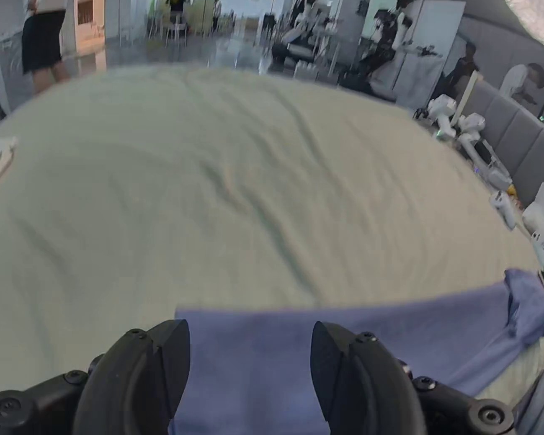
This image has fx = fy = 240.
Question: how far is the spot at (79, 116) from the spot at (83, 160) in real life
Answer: ~23 cm.

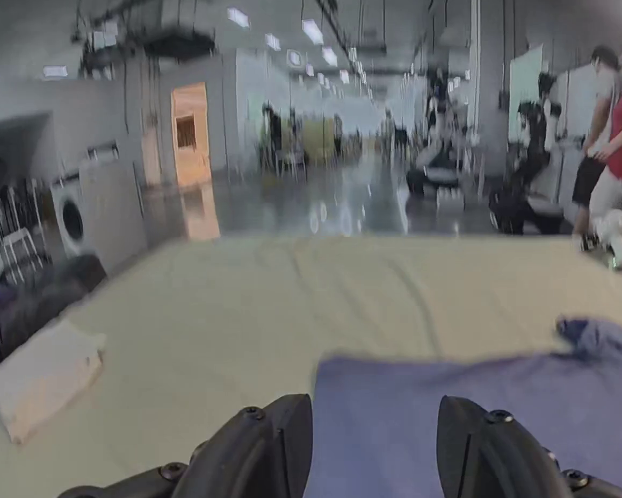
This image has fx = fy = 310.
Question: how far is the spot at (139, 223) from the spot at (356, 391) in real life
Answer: ~258 cm.

